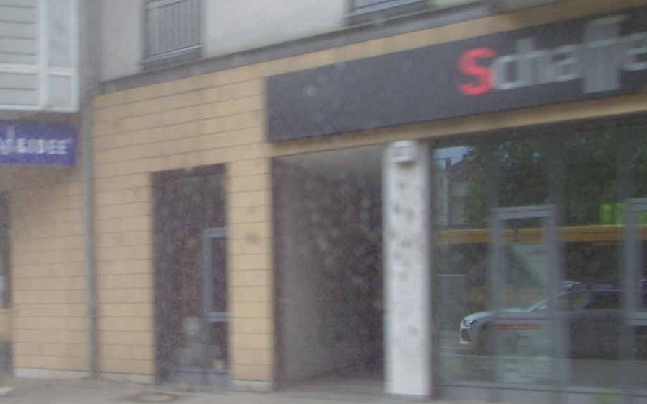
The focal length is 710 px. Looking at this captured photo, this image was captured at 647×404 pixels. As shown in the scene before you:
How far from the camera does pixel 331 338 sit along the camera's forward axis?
36.2 ft

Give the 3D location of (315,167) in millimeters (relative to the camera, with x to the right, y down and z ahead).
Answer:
(-145, -464, 10192)

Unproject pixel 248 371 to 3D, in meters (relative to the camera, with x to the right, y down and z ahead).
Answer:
(-0.98, 2.14, 9.18)

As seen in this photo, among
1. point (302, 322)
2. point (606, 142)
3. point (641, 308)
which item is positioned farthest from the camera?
point (606, 142)

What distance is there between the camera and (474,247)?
11.5 metres

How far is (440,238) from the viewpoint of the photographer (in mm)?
9394

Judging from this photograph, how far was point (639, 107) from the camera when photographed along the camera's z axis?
25.9ft

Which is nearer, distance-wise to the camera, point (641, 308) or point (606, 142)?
point (641, 308)

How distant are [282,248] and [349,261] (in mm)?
2690

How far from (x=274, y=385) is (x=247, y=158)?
2899 millimetres

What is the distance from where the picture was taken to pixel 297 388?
9.47 m

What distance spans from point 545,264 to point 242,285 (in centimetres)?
386

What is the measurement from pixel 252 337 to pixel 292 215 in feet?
5.83

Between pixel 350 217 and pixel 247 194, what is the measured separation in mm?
3099

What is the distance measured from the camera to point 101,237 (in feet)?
33.8

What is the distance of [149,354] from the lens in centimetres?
981

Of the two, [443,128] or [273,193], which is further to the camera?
[273,193]

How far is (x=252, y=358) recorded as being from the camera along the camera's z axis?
9195 millimetres

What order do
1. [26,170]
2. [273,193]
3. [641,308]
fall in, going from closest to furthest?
[641,308], [273,193], [26,170]

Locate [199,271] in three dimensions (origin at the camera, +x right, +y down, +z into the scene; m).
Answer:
(-2.10, 1.11, 11.85)

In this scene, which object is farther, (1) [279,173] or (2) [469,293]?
(2) [469,293]

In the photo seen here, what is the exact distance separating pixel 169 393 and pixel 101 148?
12.2 feet

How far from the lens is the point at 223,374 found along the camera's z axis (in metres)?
9.75
